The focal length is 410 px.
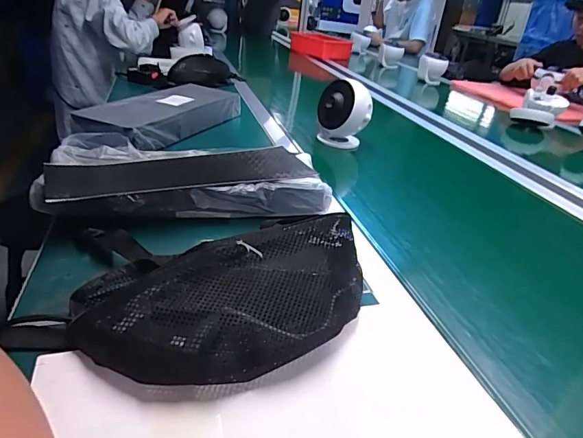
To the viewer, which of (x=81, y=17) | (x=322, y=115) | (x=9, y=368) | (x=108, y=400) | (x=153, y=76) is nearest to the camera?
(x=9, y=368)

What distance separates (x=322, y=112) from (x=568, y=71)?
3.795 ft

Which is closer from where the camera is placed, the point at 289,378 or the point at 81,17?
the point at 289,378

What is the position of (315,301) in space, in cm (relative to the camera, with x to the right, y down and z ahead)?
(2.1, 7.5, 37.1)

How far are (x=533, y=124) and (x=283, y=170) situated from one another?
99.7 centimetres

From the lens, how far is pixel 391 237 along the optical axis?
553 millimetres

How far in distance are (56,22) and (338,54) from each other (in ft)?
4.262

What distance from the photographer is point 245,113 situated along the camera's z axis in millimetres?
1036

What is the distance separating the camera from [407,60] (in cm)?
227.8

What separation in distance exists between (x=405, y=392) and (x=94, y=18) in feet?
4.753

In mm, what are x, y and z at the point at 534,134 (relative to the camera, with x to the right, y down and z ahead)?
(727, -251, 1228)

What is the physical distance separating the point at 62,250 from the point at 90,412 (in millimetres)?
216

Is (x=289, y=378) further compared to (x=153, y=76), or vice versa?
(x=153, y=76)

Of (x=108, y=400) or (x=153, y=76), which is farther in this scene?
(x=153, y=76)

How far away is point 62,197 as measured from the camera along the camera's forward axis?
451mm

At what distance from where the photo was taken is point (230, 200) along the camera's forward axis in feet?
1.742

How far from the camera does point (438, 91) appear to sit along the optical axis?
1.763 meters

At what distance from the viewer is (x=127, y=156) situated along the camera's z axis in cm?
59.2

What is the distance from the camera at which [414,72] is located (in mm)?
2105

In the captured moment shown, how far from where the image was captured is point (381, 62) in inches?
78.29

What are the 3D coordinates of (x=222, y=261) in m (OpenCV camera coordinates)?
(-0.060, 0.037, 0.360)

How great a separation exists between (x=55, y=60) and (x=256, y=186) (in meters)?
1.249

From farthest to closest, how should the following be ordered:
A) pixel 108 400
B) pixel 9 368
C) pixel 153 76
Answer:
pixel 153 76
pixel 108 400
pixel 9 368
